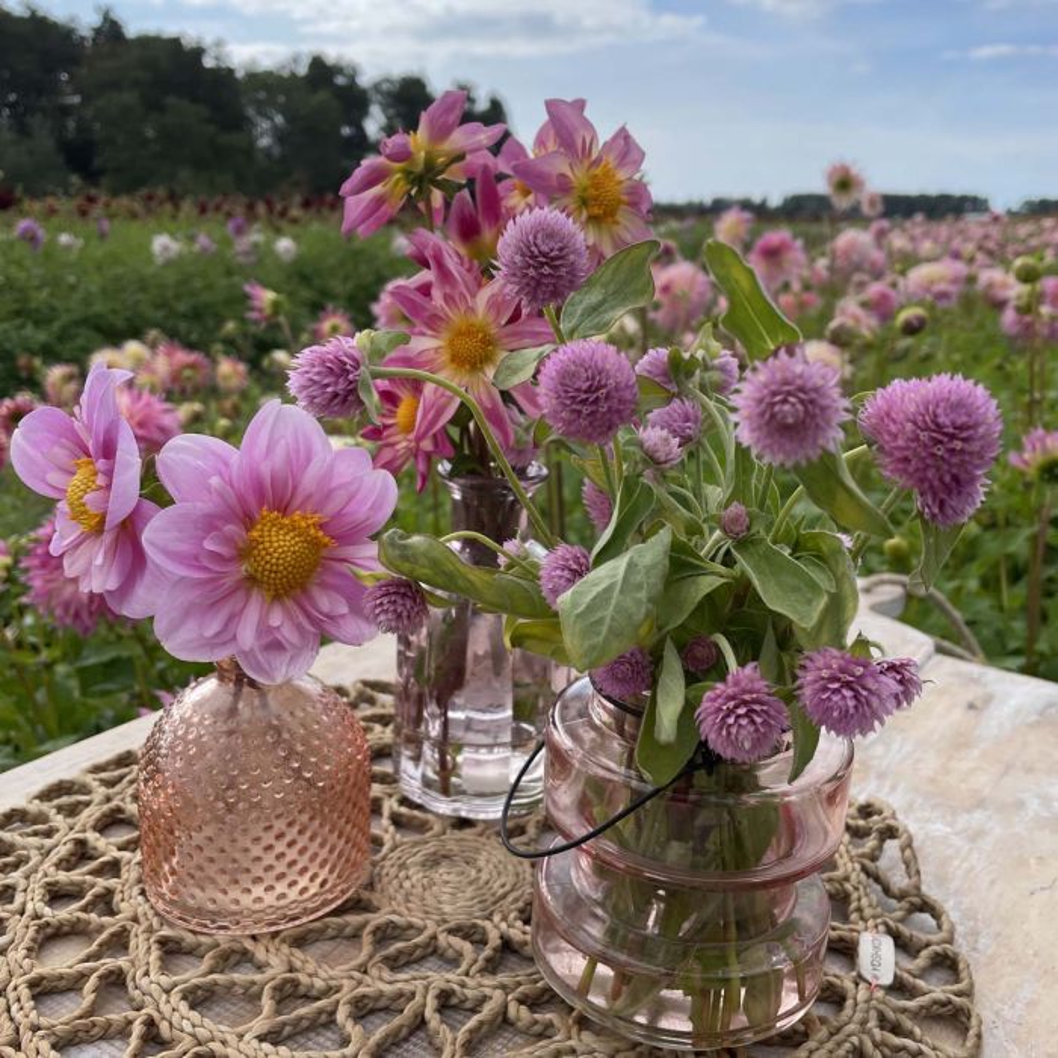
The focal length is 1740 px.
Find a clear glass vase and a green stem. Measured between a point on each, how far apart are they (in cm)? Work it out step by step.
Clear glass vase: pixel (683, 884), depth ≈ 60.7 cm
Green stem: pixel (485, 434), depth ≈ 61.5 cm
Offset in the image plane ≈ 17.2 cm
Depth offset = 61.5 - 60.7 = 0.8 cm
Total distance = √(offset in the image plane² + depth offset²) = √(17.2² + 0.8²) = 17.2 cm
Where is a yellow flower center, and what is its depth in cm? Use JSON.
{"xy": [284, 552], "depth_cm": 63.4}
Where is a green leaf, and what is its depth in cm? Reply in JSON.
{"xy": [460, 575], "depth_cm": 59.6}
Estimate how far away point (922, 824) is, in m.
0.821
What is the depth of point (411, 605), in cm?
63.5
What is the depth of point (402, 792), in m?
0.829
